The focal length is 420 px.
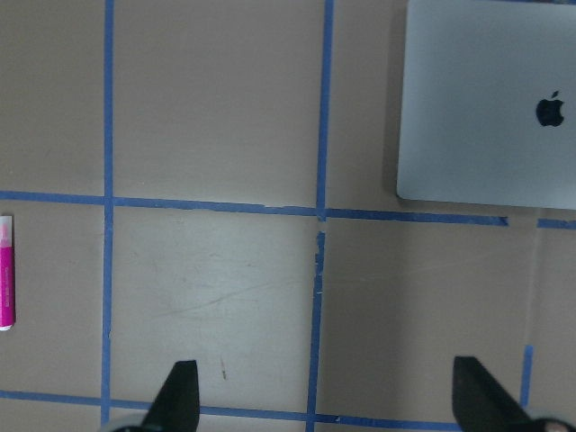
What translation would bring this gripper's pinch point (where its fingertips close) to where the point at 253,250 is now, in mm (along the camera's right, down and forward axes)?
(-54, -20, 310)

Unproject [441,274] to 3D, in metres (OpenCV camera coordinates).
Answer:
(0.169, 0.063, 0.466)

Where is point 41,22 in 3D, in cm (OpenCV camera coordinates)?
(-27.4, -21.5, 45.7)

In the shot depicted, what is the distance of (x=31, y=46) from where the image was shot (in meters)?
0.459

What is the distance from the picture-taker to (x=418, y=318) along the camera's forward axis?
18.53 inches

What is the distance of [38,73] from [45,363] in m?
0.332

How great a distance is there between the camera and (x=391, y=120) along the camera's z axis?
45.4 centimetres

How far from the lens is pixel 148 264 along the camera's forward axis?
0.475 metres

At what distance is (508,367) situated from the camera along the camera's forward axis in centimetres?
47.2

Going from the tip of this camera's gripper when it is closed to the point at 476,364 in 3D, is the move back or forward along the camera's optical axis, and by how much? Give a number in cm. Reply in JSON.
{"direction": "back", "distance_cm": 2.4}

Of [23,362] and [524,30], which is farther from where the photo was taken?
[23,362]

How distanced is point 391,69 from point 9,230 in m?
0.463

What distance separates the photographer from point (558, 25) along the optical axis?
0.432 m

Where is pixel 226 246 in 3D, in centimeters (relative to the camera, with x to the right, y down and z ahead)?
(-7.2, 3.2, 47.1)

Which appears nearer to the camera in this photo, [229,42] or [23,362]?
[229,42]

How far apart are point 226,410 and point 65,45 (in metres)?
0.451

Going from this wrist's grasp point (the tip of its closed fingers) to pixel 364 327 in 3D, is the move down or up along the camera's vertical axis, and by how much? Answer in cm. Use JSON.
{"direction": "down", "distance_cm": 6.7}

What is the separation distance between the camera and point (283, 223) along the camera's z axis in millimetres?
467

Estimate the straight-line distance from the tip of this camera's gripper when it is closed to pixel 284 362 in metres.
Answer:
0.337

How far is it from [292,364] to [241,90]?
31.4 centimetres

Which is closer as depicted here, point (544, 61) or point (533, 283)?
point (544, 61)

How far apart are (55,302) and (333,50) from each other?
16.71 inches

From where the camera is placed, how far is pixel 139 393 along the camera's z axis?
1.600 feet

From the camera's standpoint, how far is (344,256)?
46.7cm

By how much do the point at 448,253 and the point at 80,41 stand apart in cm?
46.8
